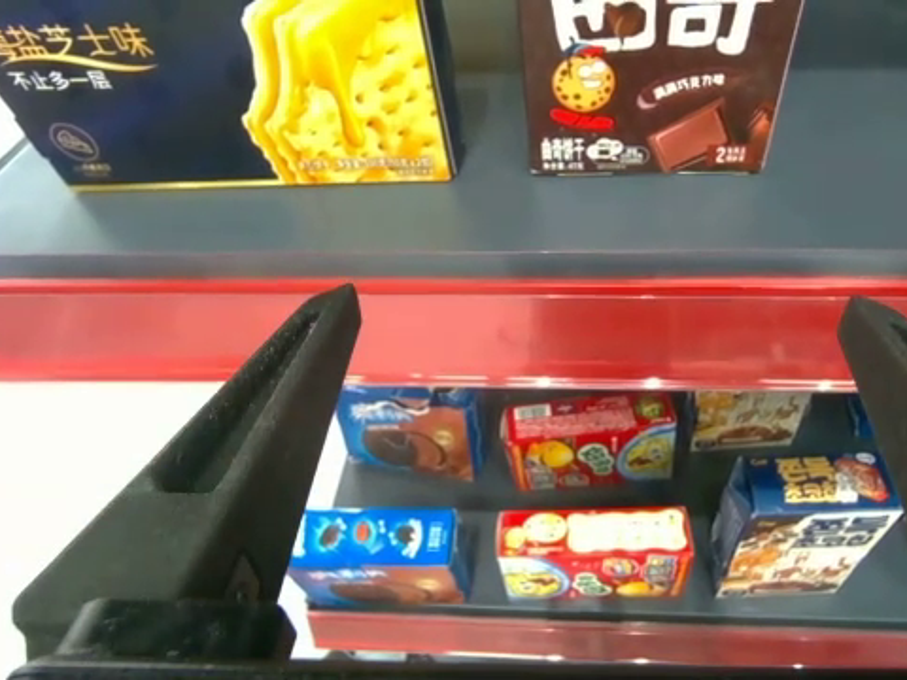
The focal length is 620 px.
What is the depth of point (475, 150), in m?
0.25
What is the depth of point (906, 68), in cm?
27.3
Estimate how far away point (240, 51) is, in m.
0.20
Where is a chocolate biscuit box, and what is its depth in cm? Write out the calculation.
Pixel: (652, 72)
Edges: (526, 87), (781, 87)
Apparent size = 781 - 526 = 255 px
Real size ~ 8.5 cm
Distance from the camera = focal length * real size / apparent size = 620 * 8.5 / 255 = 20.7 cm
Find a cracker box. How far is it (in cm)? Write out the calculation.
Pixel: (169, 93)
Edges: (0, 94), (452, 94)
Apparent size = 452 - 0 = 452 px
Real size ~ 15.1 cm
Distance from the camera = focal length * real size / apparent size = 620 * 15.1 / 452 = 20.7 cm
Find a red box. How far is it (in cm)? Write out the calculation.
Pixel: (584, 441)
Edges: (506, 449), (675, 432)
Apparent size = sqrt((675 - 506)**2 + (449 - 432)**2) = 170 px
Real size ~ 13.9 cm
Distance from the camera = focal length * real size / apparent size = 620 * 13.9 / 170 = 50.7 cm
